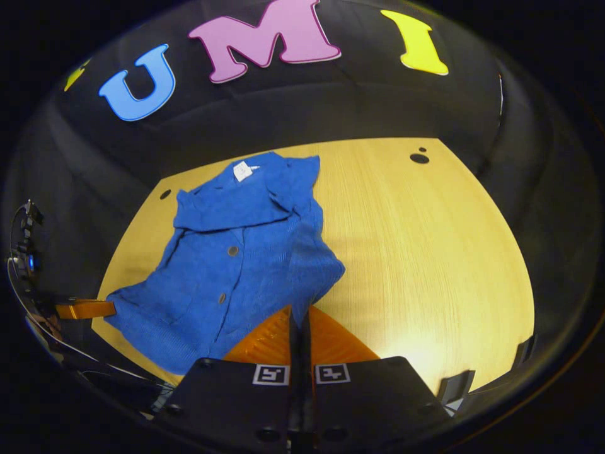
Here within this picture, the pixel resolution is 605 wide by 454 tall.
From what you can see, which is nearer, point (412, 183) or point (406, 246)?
point (406, 246)

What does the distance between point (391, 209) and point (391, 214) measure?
0.014 meters

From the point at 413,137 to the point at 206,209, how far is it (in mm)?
678

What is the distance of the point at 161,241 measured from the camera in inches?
17.76

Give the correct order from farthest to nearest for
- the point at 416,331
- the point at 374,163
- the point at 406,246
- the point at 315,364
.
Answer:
the point at 374,163, the point at 406,246, the point at 416,331, the point at 315,364

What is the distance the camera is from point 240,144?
607mm

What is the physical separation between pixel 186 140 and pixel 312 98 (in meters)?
0.449

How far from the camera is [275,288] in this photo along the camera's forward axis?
0.963ft

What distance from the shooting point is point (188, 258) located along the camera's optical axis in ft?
1.217

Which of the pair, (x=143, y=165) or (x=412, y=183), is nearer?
(x=412, y=183)

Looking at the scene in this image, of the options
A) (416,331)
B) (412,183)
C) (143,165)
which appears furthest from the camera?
(143,165)

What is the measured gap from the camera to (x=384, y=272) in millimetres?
280

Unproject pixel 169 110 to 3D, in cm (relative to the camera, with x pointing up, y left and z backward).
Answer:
(43.2, 41.8, -43.5)

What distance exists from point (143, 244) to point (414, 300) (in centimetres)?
68.2

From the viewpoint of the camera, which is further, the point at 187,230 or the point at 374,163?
the point at 374,163

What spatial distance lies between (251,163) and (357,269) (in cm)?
49.0

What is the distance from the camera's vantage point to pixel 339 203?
1.318 ft

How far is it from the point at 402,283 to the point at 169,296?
41.5 cm

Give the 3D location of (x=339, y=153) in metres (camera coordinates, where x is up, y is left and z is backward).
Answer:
(0.240, -0.110, -0.540)

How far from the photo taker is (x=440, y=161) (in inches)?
17.13

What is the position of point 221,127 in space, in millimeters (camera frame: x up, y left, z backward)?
(366, 256, -539)

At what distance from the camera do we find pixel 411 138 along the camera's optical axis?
54.1 centimetres

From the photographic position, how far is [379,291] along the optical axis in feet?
0.857
